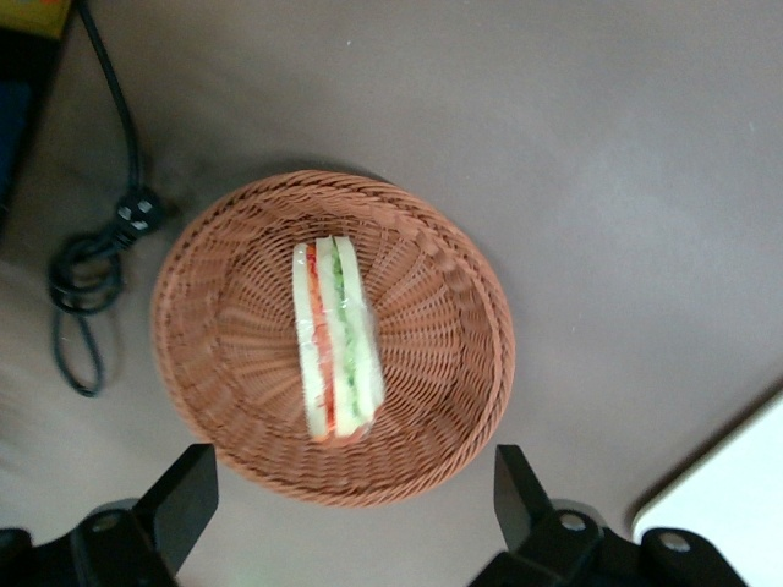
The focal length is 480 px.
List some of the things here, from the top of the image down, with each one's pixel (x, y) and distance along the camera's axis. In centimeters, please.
black power cable: [85, 276]; 42.5 cm
brown wicker basket: [225, 341]; 42.4 cm
wrapped sandwich: [343, 383]; 31.6 cm
white rectangular board: [732, 497]; 44.1 cm

